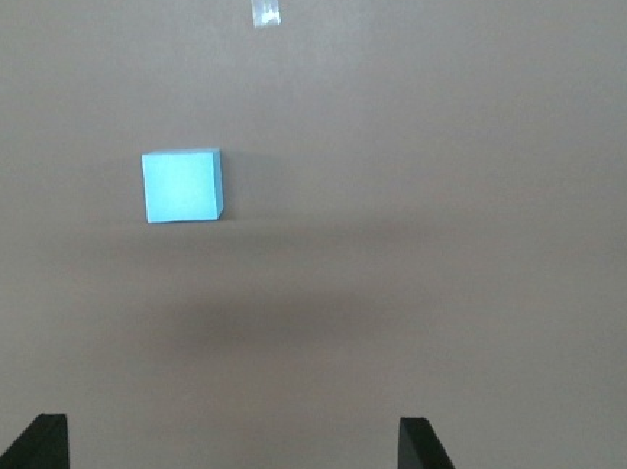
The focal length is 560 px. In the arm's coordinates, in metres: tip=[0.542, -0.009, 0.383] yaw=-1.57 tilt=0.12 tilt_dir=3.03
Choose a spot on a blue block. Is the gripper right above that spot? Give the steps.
Blue block: pixel (183, 186)
Going straight down, the gripper lands at: (266, 193)
Error right in the picture ≈ -0.074 m
Error up in the picture ≈ 0.017 m
Picture right, in the arm's axes = (cos(yaw), sin(yaw)) = (cos(-1.57), sin(-1.57)) = (0.001, -1.000)
Picture up, in the arm's axes = (-sin(yaw), cos(yaw)) = (1.000, 0.001)
Move = error right · picture right + error up · picture up = -0.074 · (0.001, -1.000) + 0.017 · (1.000, 0.001) = (0.017, 0.074) m
Target = tip + move = (0.542, -0.009) + (0.017, 0.074) = (0.559, 0.065) m
Distance to move = √(0.017² + 0.074²) = 0.076 m
Lined up (within 0.02 m)? 0.076 ≥ 0.02, so no
